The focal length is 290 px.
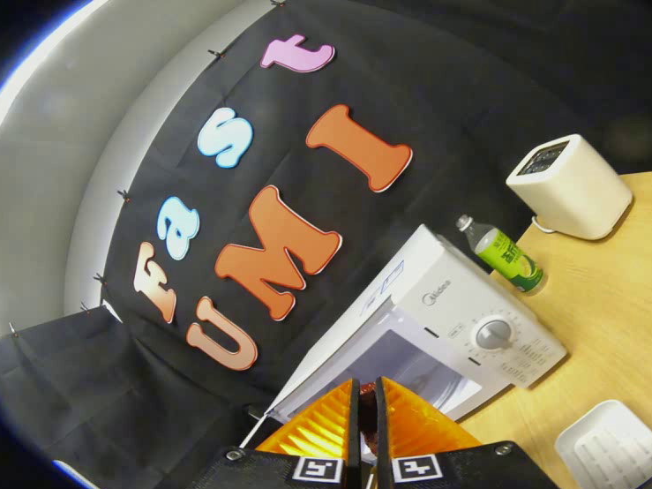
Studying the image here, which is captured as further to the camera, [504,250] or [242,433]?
[242,433]

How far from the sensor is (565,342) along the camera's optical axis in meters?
0.253

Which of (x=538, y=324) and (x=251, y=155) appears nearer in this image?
(x=538, y=324)

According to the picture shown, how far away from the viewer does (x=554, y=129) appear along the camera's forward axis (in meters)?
0.546

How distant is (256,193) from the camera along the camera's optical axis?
853 mm

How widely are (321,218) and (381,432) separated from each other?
750 millimetres

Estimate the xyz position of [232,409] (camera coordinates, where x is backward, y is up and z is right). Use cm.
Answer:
(-86.8, -70.0, -38.6)

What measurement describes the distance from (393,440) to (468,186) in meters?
0.745

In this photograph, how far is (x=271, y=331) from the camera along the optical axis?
90.1 cm

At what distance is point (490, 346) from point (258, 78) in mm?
1053

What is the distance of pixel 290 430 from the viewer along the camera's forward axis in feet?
0.276

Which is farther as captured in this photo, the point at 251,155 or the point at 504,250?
the point at 251,155

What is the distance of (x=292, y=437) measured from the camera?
79mm

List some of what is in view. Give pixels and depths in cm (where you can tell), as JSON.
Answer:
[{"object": "green bottle", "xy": [502, 253], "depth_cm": 40.9}, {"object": "white toaster", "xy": [573, 187], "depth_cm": 28.2}, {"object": "food", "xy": [368, 392]}]

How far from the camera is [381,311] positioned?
315 mm

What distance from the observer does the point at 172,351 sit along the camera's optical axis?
37.59 inches

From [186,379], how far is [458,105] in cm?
142.8

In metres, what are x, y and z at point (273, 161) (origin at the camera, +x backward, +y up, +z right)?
(-0.823, 0.288, -0.168)
